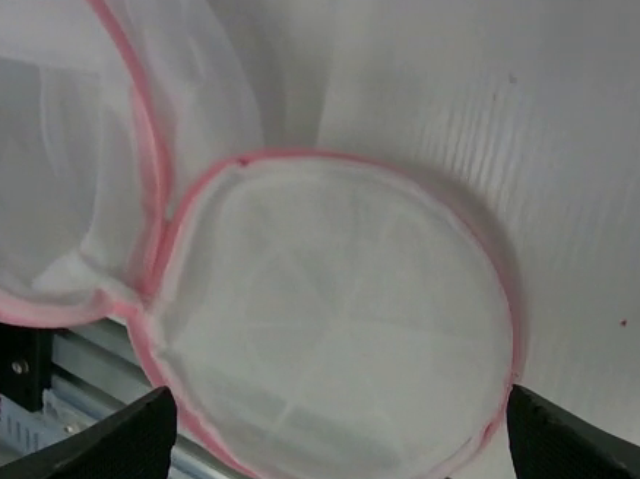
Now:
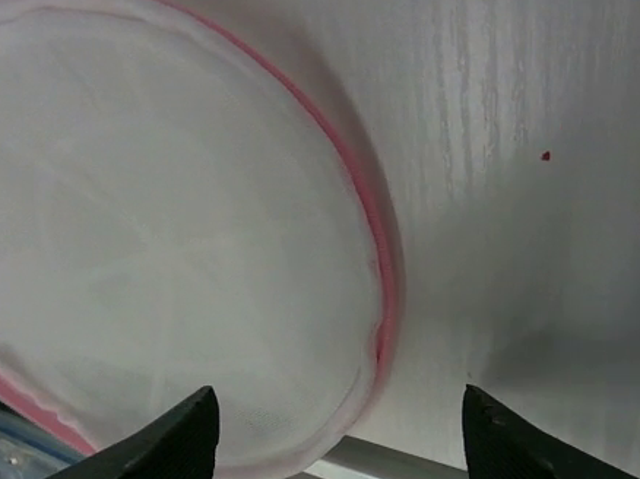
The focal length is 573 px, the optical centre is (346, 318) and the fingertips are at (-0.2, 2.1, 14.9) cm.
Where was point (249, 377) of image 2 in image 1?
[368, 426]
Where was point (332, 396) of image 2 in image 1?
[438, 453]
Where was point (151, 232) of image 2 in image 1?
[330, 310]
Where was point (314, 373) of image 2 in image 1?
[431, 433]
